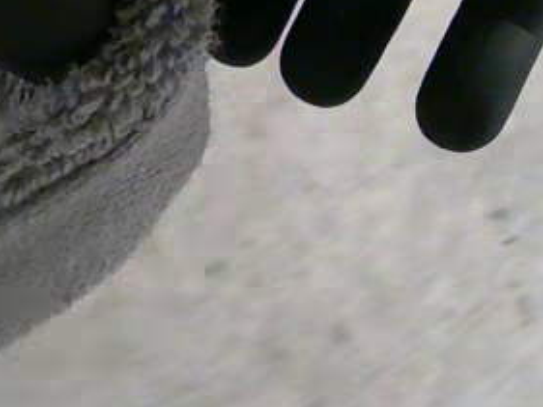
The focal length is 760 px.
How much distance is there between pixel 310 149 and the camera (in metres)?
0.604

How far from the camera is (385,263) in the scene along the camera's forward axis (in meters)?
0.612

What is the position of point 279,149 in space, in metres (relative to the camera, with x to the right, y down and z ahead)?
(0.005, -0.043, 0.594)

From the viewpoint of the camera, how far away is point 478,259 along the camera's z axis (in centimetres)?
64.7

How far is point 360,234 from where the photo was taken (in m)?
0.608

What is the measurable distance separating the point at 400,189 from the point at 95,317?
0.873 feet

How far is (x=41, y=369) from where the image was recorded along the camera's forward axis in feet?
1.627

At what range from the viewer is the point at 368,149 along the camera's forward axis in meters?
0.626

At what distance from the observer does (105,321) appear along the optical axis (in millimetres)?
518

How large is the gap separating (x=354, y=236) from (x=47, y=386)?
253 millimetres

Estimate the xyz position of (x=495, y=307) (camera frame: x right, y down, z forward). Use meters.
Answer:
(0.182, 0.084, 0.644)

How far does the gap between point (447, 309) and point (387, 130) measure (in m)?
0.152

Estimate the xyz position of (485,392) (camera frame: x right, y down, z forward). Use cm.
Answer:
(16.8, 14.7, 62.5)

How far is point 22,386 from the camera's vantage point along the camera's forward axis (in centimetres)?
49.0

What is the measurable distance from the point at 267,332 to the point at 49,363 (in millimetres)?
155

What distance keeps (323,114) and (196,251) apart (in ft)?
0.518

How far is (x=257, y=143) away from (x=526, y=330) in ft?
0.899

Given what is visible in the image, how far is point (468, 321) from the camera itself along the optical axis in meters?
0.632
